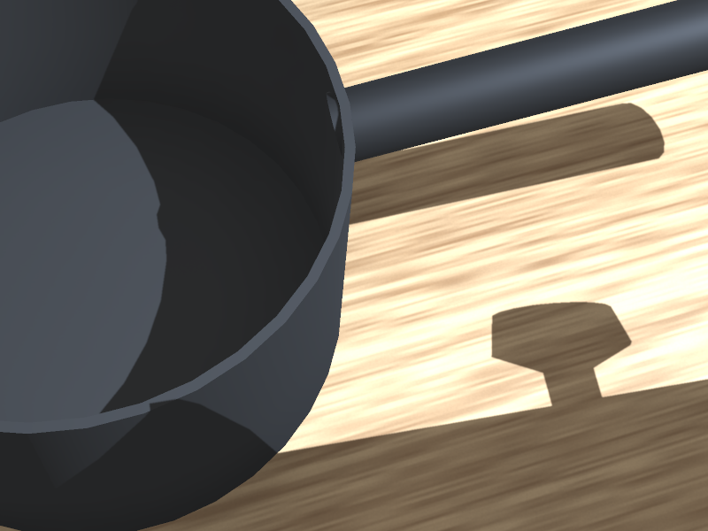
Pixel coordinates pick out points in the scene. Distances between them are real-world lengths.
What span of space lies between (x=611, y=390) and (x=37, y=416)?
0.614 ft

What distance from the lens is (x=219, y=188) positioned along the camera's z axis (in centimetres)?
51.0

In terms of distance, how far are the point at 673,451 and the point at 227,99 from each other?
0.19 meters

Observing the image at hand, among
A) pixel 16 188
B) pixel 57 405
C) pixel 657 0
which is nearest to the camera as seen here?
pixel 57 405

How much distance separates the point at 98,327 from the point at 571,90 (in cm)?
17.6

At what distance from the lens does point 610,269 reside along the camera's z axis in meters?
0.50

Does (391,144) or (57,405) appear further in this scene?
(57,405)

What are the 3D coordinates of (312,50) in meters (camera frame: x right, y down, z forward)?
(-0.012, -0.064, 0.431)

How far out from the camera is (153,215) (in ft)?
1.66

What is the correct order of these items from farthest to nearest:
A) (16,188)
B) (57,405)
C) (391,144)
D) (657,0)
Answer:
1. (657,0)
2. (16,188)
3. (57,405)
4. (391,144)

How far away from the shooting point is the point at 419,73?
0.42 m

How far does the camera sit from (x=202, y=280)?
493 millimetres

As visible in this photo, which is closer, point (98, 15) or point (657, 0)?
point (98, 15)

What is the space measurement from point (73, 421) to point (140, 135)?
171mm

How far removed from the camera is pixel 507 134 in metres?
0.53

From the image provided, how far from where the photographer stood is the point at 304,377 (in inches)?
17.41

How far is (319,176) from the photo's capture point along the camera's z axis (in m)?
0.48

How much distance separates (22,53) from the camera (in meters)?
0.50

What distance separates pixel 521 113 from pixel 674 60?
4.6 centimetres

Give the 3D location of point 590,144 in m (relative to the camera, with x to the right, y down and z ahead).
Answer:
(0.085, -0.044, 0.527)

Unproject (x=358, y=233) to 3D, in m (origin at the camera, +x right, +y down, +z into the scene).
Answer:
(0.002, -0.011, 0.508)

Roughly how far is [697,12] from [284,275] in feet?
0.54
